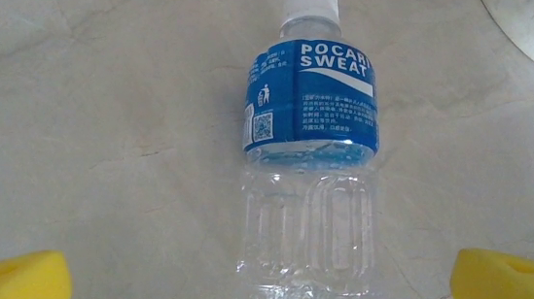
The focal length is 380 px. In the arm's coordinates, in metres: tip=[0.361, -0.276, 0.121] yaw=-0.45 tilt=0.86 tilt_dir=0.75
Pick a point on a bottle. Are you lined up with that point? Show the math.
Bottle: pixel (311, 134)
Spot straight below the gripper: (177, 264)
Error right in the picture ≈ 0.039 m
Error up in the picture ≈ 0.050 m
Picture right, in the arm's axes = (cos(yaw), sin(yaw)) = (cos(-0.45), sin(-0.45)) = (0.900, -0.435)
Picture up, in the arm's axes = (-sin(yaw), cos(yaw)) = (0.435, 0.900)
Move = error right × picture right + error up × picture up = 0.039 × (0.900, -0.435) + 0.050 × (0.435, 0.900) = (0.057, 0.028) m
Goal = tip + move = (0.361, -0.276) + (0.057, 0.028) = (0.418, -0.248) m
Length of the move = √(0.057² + 0.028²) = 0.064 m
Lined up (within 0.02 m)? 0.064 ≥ 0.02, so no
